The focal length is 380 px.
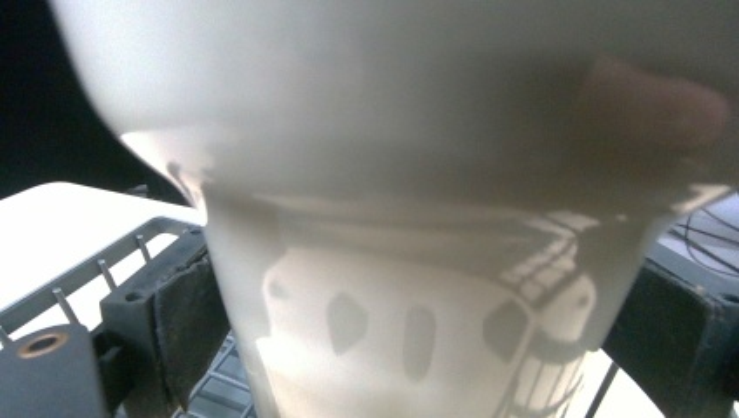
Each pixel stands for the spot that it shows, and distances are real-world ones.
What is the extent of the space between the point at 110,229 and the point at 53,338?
0.37 metres

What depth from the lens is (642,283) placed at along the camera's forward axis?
0.235 feet

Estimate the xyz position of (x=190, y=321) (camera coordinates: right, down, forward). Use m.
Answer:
(-0.034, 0.021, 0.073)

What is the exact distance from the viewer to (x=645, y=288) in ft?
0.23

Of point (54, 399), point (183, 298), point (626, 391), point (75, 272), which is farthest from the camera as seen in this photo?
point (626, 391)

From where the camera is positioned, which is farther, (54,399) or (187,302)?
(187,302)

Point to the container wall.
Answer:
(419,286)

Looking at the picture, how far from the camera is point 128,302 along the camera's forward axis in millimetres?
63

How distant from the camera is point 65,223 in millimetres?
376

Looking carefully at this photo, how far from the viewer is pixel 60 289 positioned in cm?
14.8

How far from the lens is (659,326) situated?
0.07m

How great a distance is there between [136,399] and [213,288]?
23 mm

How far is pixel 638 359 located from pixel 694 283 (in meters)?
0.02

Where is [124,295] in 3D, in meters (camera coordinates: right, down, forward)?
(-0.042, 0.015, 0.065)

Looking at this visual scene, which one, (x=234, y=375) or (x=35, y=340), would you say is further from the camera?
(x=234, y=375)

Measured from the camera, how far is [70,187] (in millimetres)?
442

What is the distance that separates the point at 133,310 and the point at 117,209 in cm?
40.8

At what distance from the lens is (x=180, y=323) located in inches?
2.75
